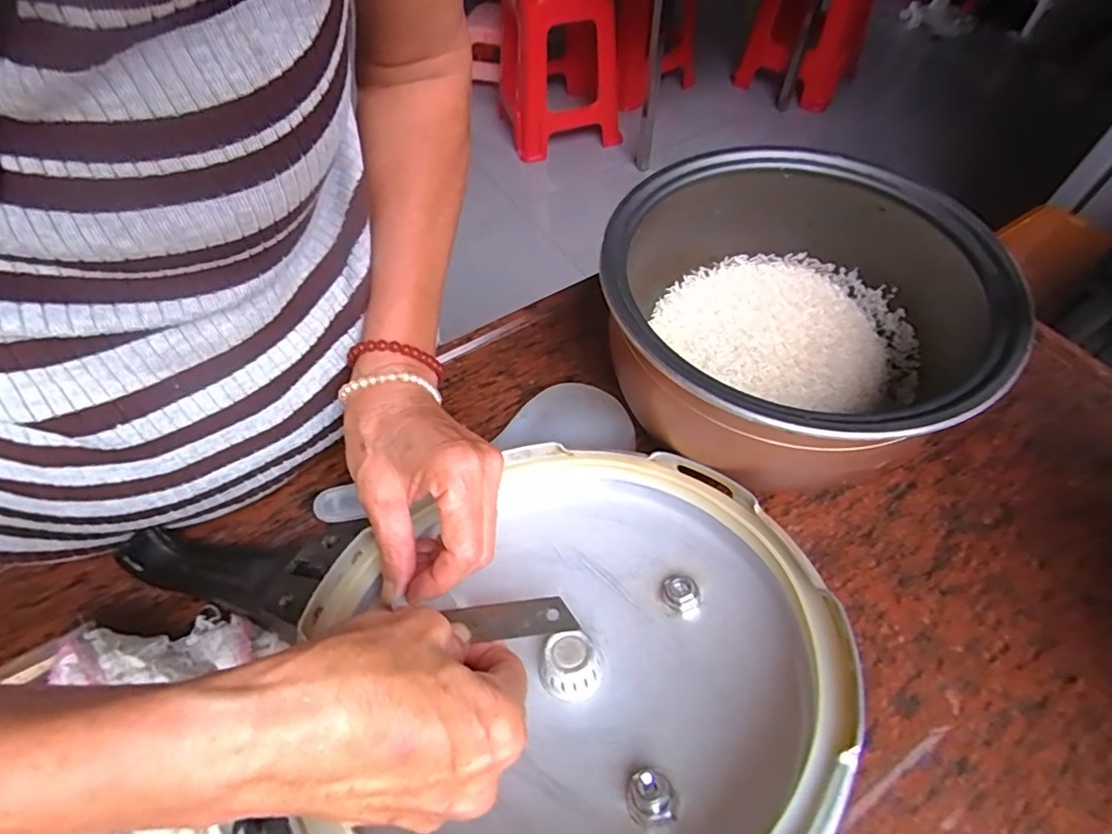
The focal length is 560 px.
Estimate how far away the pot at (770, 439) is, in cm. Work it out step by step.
Edge pixels: (609, 319), (1034, 319)
Physical size ≈ 24.4 cm
Apparent size = 1034 - 609 = 425 px
Distance = focal length · physical size / apparent size = 560 · 24.4 / 425 = 32.2 cm
